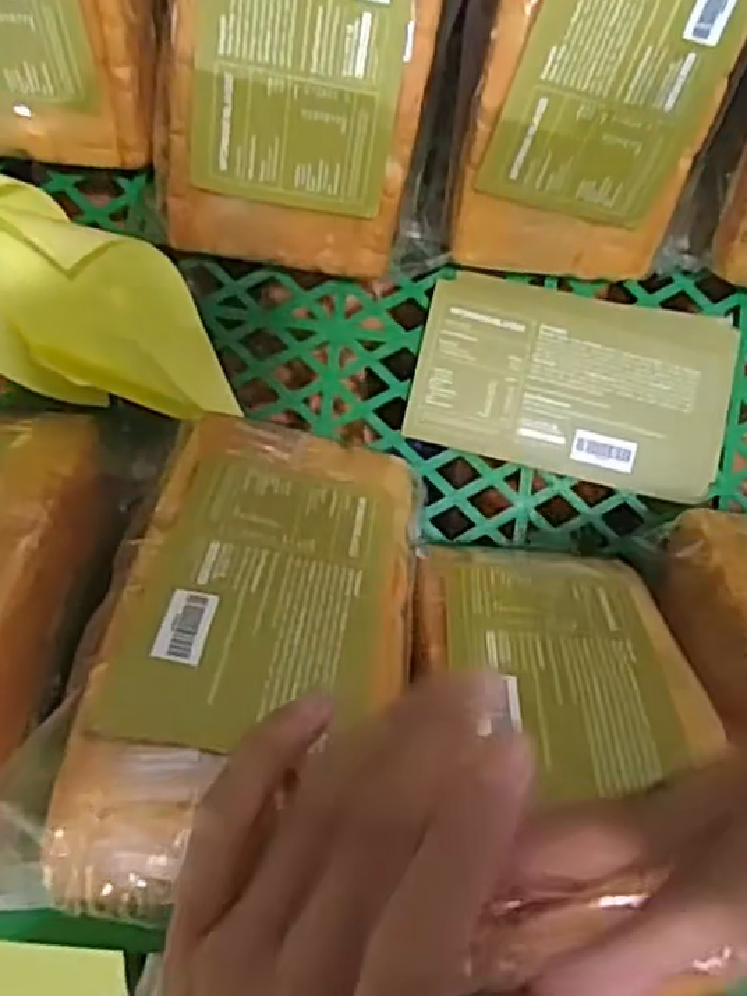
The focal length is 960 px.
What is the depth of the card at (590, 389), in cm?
43.0
